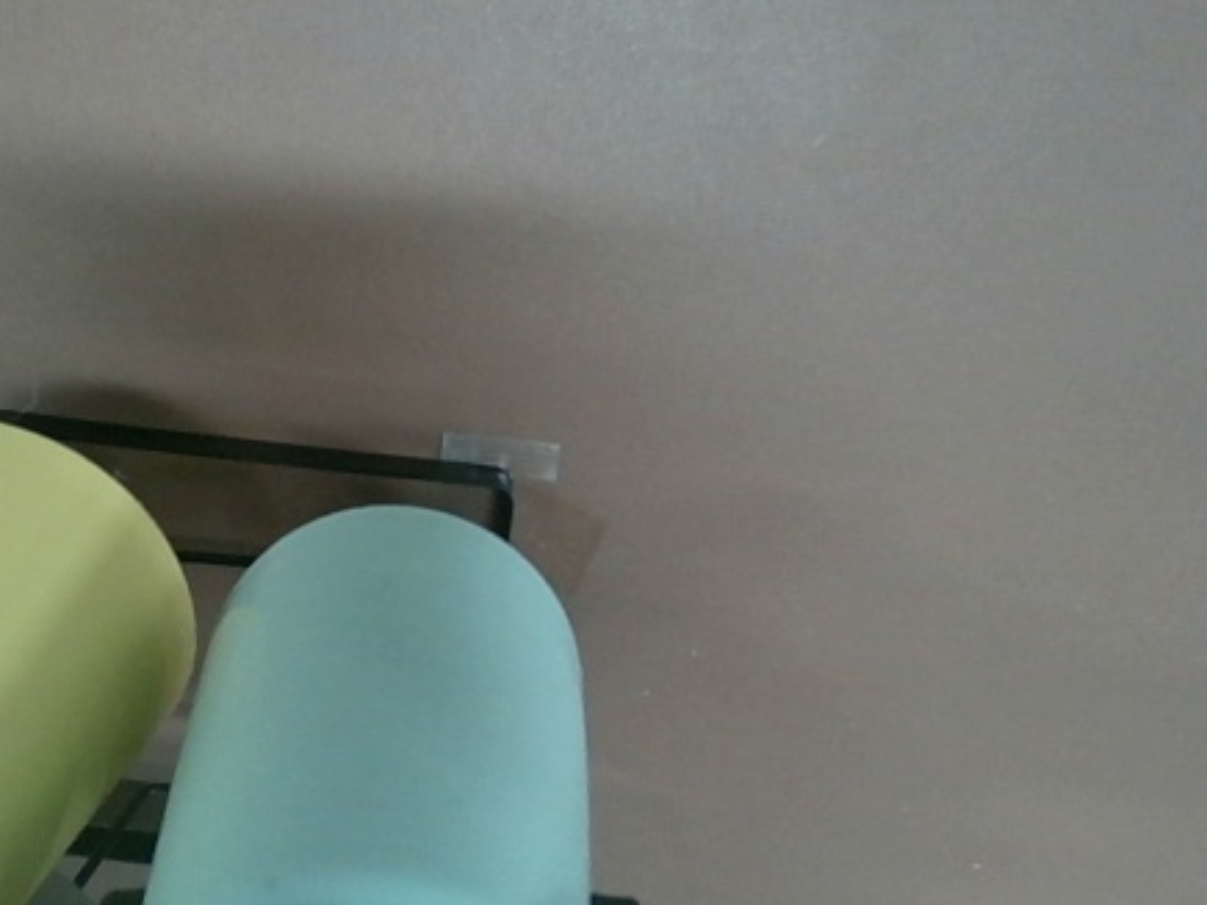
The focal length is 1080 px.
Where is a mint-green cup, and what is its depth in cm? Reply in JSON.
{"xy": [364, 862], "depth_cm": 12.5}
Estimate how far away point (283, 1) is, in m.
0.238
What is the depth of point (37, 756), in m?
0.153
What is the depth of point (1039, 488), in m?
0.279
